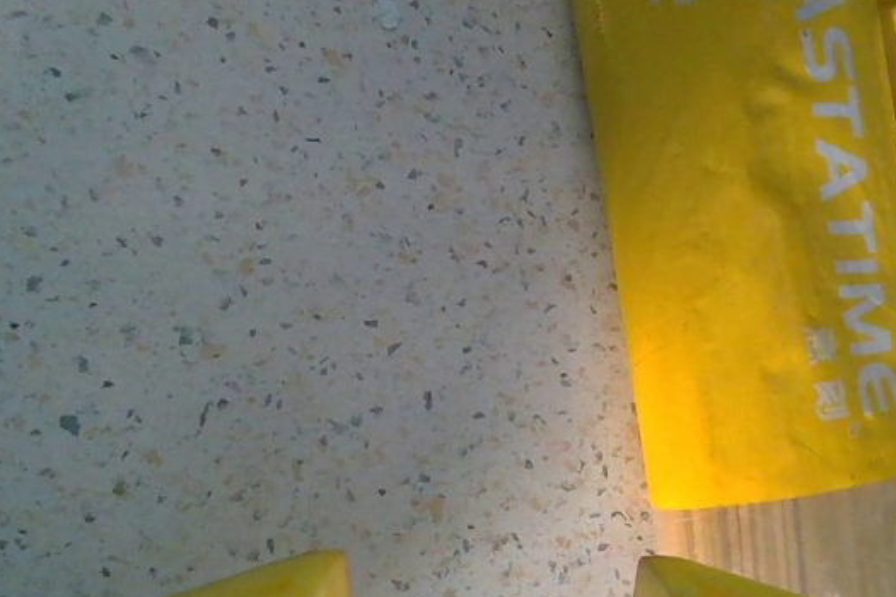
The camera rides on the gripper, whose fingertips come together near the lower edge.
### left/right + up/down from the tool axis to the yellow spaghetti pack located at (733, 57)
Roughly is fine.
right: 0.06 metres, then up: 0.06 metres

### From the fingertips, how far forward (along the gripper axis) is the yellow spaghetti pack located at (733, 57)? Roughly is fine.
0.11 metres

